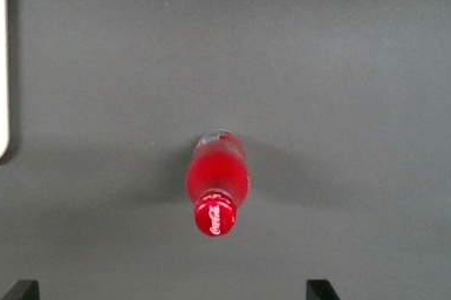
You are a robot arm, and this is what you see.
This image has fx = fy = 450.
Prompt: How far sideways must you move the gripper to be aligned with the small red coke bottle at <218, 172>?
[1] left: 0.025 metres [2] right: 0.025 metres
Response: [2]

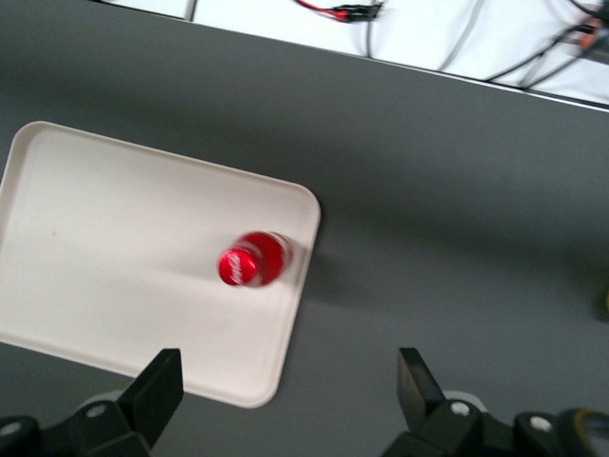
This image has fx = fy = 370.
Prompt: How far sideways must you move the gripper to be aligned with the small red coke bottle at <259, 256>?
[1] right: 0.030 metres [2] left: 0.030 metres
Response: [2]

